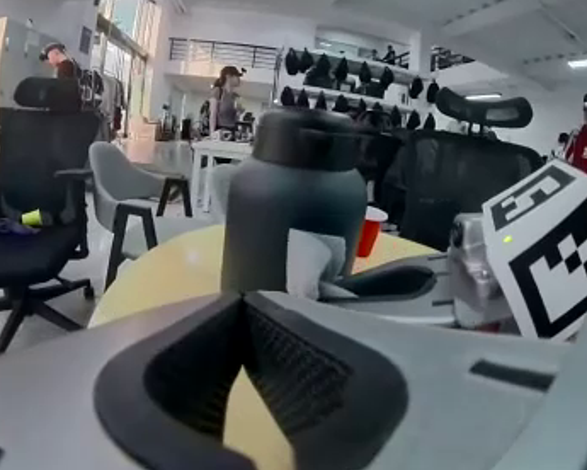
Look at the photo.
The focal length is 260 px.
> Could you estimate how far the kettle at x=295, y=208 is from the camera? Tell me briefly.
The camera depth at the kettle at x=295, y=208 is 19.9 cm.
> Is the camera closer to the cloth at x=310, y=257 than to pixel x=45, y=9?
Yes
> i need the depth for pixel x=133, y=251
Tell me briefly.
Measured from the camera, pixel x=133, y=251 is 83.5 cm away.
> Can you tell how far pixel x=87, y=302 is from the camera? Tell me briefly.
Pixel x=87, y=302 has a depth from the camera of 110.8 cm.
> Please report the distance between the lens and pixel x=77, y=302. Tell me briefly.
The z-distance from the camera to pixel x=77, y=302 is 108.1 cm.
> What's the distance between pixel x=5, y=113 and the kettle at x=295, y=208? Answer in a sentence.
Between pixel x=5, y=113 and the kettle at x=295, y=208, the distance is 154.2 cm.
> What distance separates pixel x=5, y=113 from the camera? Tell me briefly.
Pixel x=5, y=113 lies at roughly 67.0 cm from the camera.
